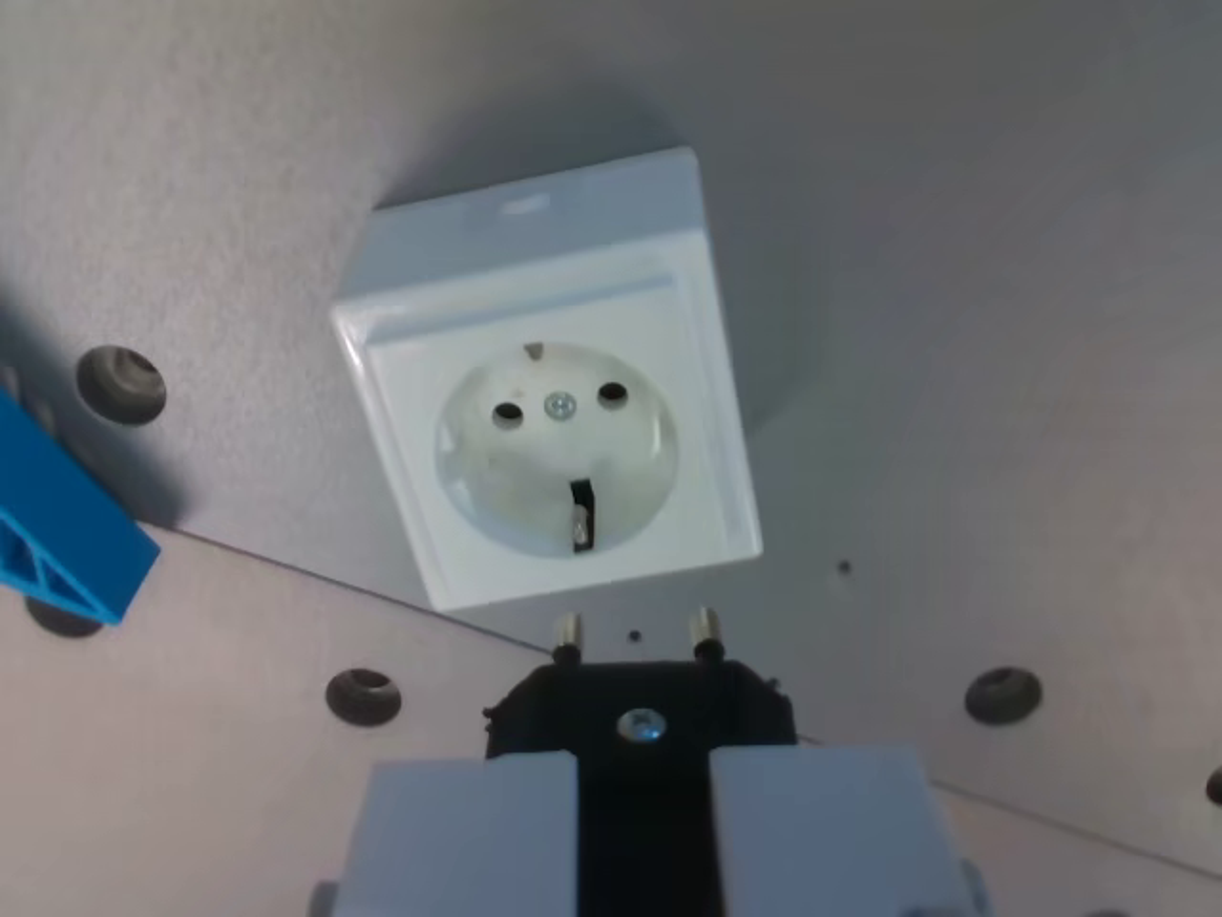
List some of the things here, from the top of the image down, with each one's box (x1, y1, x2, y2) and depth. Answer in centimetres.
white power socket: [332, 151, 762, 611], 20.2 cm
blue plastic part: [0, 392, 160, 625], 22.7 cm

